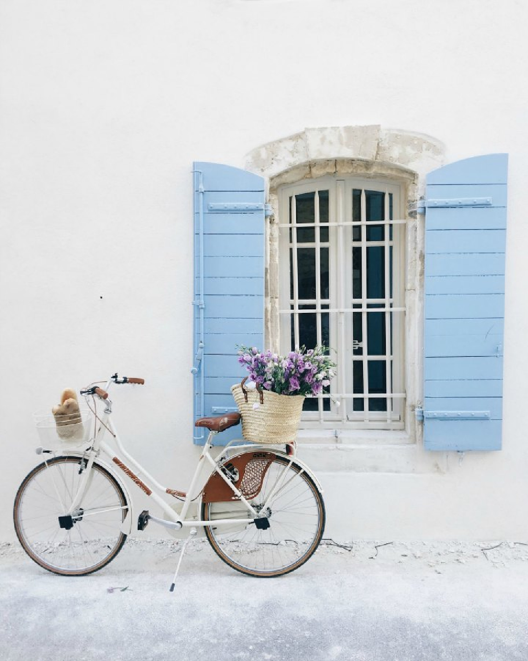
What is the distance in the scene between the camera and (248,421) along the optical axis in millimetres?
3104

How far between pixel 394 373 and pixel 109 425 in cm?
183

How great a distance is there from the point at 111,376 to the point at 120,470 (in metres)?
0.66

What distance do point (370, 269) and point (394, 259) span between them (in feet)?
0.54

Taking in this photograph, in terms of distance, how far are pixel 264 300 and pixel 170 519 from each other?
1.39 m

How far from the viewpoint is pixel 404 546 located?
3609mm

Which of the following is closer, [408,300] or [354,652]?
[354,652]

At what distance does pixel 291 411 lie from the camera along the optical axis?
3053 millimetres

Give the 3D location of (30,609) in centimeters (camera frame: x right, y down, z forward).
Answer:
(-117, 139, 293)

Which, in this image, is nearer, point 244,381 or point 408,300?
point 244,381

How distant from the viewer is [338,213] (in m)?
3.78

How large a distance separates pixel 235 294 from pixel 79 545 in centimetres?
187

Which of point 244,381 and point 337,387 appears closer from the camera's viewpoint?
point 244,381

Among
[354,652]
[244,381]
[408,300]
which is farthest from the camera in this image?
[408,300]

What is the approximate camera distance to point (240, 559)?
3459mm

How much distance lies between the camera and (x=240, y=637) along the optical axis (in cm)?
268

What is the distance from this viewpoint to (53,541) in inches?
147

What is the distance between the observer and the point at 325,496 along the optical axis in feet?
12.1

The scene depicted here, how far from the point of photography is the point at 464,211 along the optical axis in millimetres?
3469

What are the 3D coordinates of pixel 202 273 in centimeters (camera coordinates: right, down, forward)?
(-37, -34, 355)

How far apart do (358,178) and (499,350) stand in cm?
139

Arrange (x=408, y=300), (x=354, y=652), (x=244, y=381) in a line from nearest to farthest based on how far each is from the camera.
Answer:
(x=354, y=652) < (x=244, y=381) < (x=408, y=300)

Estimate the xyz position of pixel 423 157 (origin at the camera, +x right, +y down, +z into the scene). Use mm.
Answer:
(959, -1039, 3527)
